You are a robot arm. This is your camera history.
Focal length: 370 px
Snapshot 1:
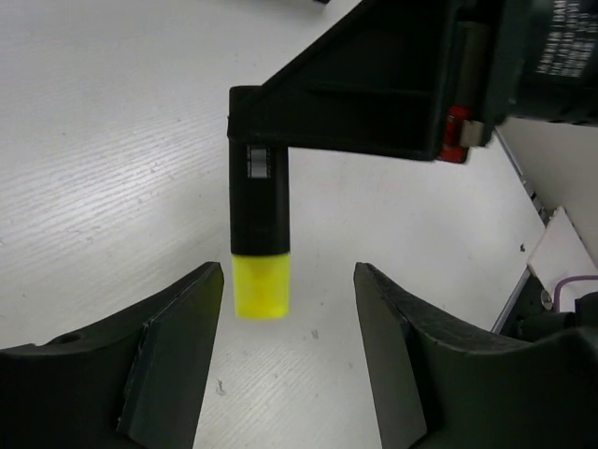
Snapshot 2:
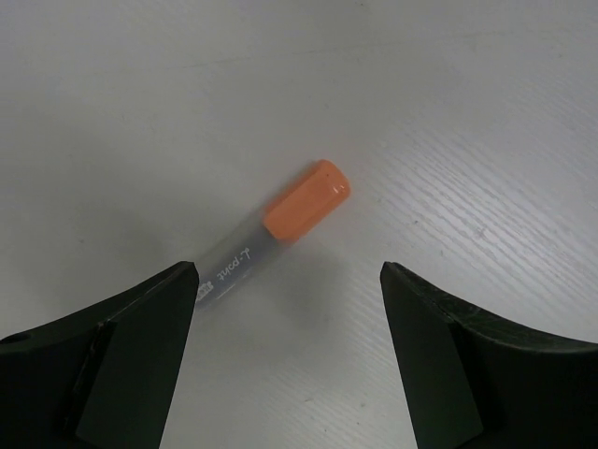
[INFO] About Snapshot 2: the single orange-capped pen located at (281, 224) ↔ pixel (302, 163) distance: 1.4 inches
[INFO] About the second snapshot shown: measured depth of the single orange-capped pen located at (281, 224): 7.0 inches
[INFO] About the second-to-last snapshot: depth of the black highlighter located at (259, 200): 6.3 inches
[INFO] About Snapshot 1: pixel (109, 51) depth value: 10.7 inches
